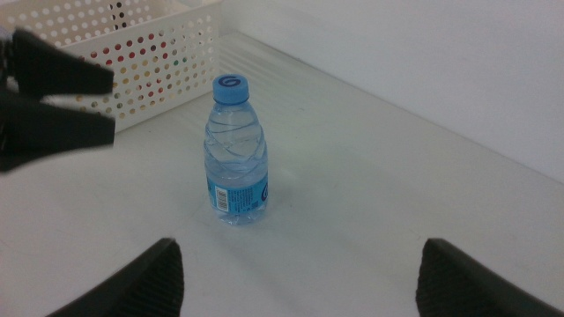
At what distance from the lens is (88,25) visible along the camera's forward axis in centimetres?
62.5

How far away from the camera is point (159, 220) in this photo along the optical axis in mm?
436

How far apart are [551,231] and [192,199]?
40.9 cm

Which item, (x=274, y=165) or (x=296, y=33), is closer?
(x=274, y=165)

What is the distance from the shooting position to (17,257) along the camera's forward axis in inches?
15.32

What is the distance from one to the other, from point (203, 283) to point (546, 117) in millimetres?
452

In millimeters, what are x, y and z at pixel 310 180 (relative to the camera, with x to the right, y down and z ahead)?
(43, 25, 498)

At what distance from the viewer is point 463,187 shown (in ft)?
1.637

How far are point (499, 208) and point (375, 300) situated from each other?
0.213m

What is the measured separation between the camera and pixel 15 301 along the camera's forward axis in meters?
0.353

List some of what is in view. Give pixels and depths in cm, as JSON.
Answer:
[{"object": "bottle", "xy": [236, 153], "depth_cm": 37.3}, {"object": "dustbin", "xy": [133, 53], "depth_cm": 50.3}]

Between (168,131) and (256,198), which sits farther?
(168,131)

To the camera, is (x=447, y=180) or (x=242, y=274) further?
(x=447, y=180)

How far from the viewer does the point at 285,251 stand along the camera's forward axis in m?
0.411

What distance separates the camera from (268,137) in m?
0.565

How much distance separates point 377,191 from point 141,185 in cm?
28.5

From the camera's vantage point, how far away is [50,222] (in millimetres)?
425

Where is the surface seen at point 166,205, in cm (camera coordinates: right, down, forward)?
(-12.5, 5.1, 45.3)
